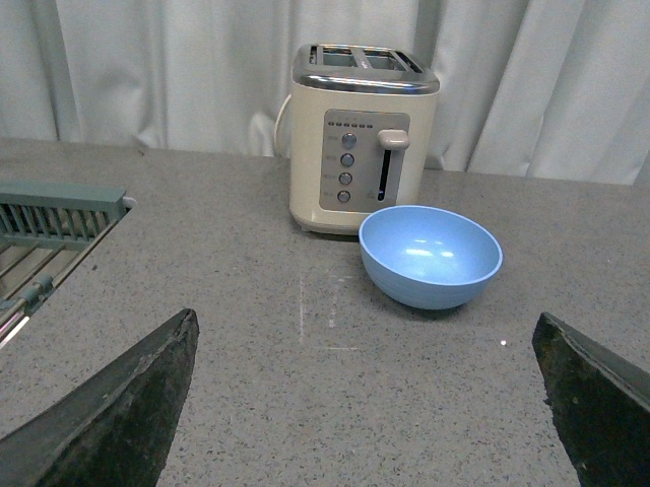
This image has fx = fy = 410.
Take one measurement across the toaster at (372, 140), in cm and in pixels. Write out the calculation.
Physical size ≈ 14.4 cm
Edge pixels: (292, 137), (428, 143)
Size in the image = √((428 − 292)² + (143 − 137)²) = 136 px
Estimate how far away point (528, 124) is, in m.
0.644
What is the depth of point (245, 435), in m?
0.273
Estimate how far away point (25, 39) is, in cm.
63.1
